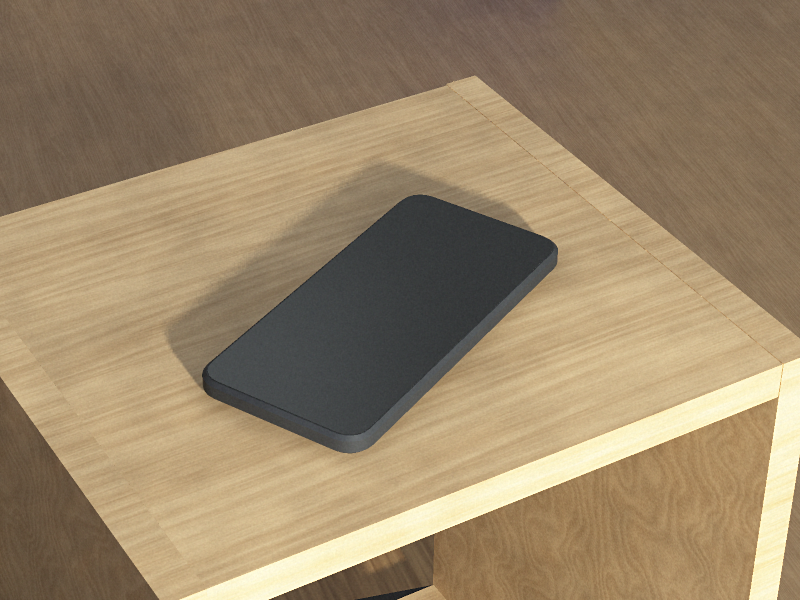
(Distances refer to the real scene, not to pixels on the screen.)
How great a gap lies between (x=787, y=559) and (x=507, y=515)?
120.7 cm

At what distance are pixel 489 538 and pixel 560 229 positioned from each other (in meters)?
0.24

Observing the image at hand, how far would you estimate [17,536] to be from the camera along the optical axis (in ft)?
2.69

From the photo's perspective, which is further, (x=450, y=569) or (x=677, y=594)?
(x=450, y=569)

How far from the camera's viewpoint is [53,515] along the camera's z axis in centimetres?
76.1

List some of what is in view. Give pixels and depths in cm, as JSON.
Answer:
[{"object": "phone", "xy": [380, 323], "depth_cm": 78.5}]

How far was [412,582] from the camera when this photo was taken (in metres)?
1.15

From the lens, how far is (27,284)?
0.82 m

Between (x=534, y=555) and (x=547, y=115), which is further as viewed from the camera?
(x=547, y=115)

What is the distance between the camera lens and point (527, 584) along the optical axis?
1023mm

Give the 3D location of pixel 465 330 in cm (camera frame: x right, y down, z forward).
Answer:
(2.4, 1.1, 78.2)

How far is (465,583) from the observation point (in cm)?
108.6

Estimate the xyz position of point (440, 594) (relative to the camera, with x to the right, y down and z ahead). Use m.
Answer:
(0.021, 0.155, 1.116)

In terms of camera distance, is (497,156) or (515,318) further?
(497,156)

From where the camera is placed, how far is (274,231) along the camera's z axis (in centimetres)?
84.8

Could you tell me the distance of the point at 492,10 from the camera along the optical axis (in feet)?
10.22

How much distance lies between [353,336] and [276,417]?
5.1 centimetres

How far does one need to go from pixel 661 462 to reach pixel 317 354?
0.18 meters
